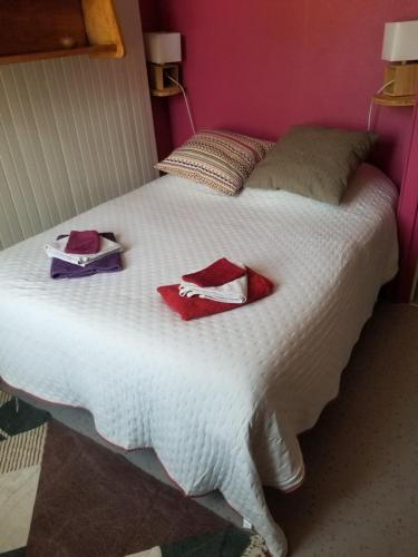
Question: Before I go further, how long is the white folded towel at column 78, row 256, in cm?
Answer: 27.2 centimetres

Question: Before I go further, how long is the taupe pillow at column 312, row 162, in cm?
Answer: 54.7 centimetres

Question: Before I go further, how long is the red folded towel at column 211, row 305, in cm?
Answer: 33.6 centimetres

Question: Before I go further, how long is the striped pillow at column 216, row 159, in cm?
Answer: 48.7 centimetres

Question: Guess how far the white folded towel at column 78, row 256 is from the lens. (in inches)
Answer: 92.2 inches

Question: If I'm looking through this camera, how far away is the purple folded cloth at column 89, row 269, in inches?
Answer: 91.8 inches

